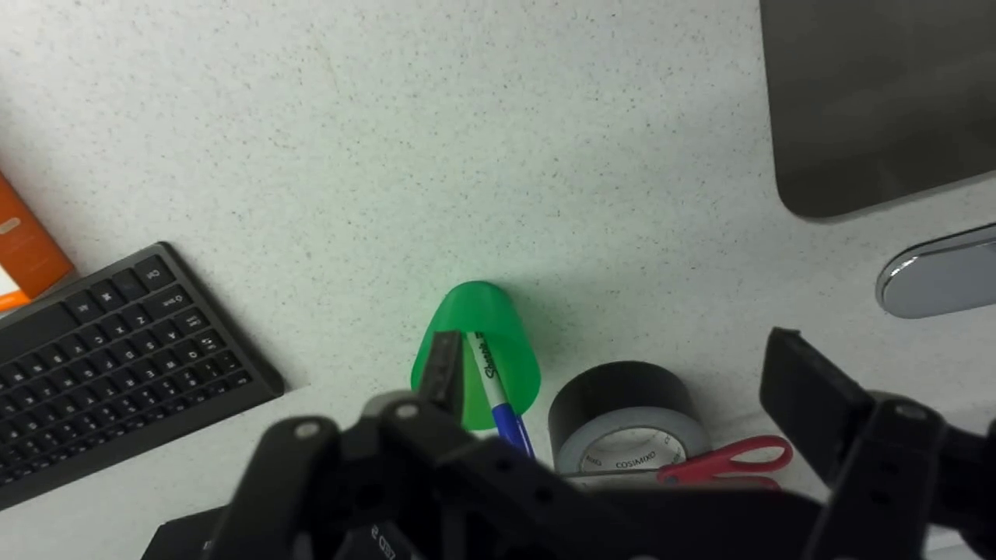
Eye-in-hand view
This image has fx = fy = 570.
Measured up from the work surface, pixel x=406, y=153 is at 0mm.
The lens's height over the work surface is 345mm.
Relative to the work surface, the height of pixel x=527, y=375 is 66mm.
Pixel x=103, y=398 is 16mm above the work surface.
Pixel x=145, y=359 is 17mm above the work surface.
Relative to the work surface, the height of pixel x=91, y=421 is 20mm.
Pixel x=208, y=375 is 20mm above the work surface.
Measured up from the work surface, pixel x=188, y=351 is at 18mm.
